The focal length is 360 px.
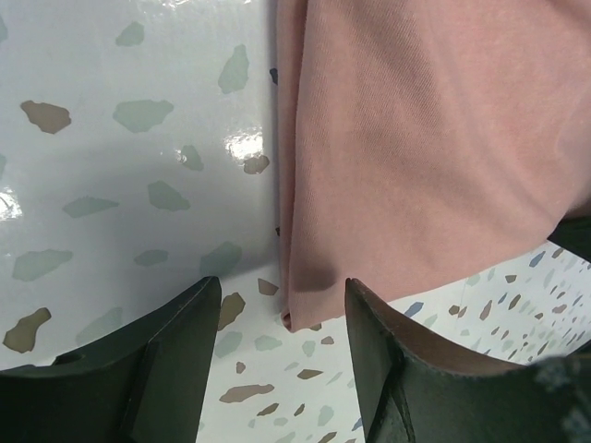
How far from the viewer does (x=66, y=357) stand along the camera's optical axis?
7.2 centimetres

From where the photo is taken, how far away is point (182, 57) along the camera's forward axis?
109 millimetres

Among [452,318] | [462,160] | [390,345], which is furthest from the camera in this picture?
[452,318]

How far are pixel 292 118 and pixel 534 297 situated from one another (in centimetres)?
30.7

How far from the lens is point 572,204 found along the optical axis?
0.223 meters

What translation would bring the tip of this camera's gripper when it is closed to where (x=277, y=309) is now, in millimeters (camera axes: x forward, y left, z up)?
(28, 4, -17)

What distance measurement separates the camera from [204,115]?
120 millimetres

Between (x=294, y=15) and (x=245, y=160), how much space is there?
5.1 cm

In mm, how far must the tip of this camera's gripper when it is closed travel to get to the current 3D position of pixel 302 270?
11

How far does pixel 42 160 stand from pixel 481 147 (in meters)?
0.162

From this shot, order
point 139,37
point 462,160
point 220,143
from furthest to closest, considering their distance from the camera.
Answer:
point 462,160 > point 220,143 > point 139,37

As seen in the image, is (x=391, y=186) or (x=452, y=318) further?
(x=452, y=318)

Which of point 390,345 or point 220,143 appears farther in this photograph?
point 220,143

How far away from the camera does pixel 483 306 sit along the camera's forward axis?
28.3cm

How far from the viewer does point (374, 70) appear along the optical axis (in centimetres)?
11.8

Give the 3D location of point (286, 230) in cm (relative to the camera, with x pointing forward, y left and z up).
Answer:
(15.4, 0.6, -0.2)

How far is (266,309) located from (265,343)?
22 mm

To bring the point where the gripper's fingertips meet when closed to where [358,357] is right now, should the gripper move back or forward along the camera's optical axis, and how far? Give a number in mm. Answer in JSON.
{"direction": "back", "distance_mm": 32}

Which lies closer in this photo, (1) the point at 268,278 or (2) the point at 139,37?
(2) the point at 139,37

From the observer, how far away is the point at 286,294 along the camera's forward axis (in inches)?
6.61

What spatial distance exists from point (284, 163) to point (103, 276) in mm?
77

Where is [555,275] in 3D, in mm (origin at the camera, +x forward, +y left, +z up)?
(325, -232, -47)

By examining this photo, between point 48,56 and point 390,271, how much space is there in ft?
0.503

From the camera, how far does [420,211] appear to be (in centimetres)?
16.2

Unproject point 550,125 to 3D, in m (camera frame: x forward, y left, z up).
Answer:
(0.172, -0.120, 0.048)

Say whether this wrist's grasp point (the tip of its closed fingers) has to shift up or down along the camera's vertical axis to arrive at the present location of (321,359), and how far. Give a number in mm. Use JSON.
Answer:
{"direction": "down", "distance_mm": 55}

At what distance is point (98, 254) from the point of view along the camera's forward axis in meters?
0.123
